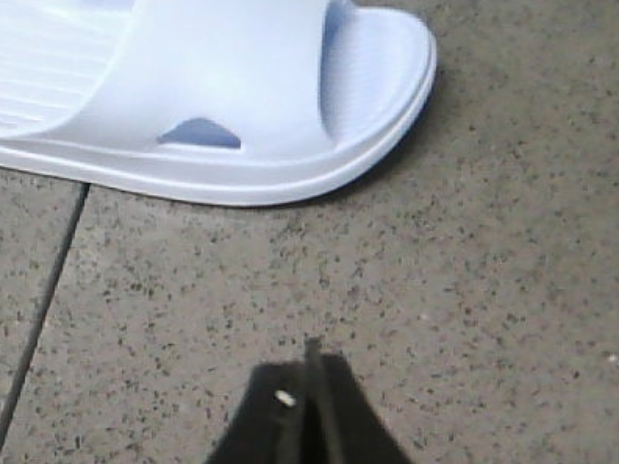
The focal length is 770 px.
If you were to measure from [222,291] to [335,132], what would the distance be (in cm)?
7.4

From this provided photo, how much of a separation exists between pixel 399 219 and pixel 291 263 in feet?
0.154

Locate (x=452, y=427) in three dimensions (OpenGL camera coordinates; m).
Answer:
(0.047, -0.064, -0.255)

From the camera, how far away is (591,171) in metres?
0.317

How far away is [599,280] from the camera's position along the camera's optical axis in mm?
288

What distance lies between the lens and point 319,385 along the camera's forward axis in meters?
0.103

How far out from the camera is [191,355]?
0.267 meters

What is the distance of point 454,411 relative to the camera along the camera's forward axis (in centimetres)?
25.8

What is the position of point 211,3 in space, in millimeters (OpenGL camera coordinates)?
(-37, 87, -291)

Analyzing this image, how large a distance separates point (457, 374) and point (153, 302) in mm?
110

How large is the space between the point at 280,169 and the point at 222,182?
2.3 centimetres

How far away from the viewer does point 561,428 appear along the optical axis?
0.257m

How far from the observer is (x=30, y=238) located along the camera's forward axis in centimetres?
29.3

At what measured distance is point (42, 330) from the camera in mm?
270

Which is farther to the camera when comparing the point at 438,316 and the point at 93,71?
the point at 93,71

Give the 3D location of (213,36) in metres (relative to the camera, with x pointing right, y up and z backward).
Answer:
(-0.036, 0.073, -0.285)

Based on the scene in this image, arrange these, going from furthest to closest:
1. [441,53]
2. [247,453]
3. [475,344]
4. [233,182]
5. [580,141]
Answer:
[441,53]
[580,141]
[233,182]
[475,344]
[247,453]

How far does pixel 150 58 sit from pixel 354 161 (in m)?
0.085

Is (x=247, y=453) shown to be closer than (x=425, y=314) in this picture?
Yes

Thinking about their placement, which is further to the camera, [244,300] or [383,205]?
[383,205]

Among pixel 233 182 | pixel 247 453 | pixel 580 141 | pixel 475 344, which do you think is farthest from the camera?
pixel 580 141

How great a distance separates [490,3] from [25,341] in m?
0.261

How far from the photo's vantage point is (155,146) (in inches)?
11.28
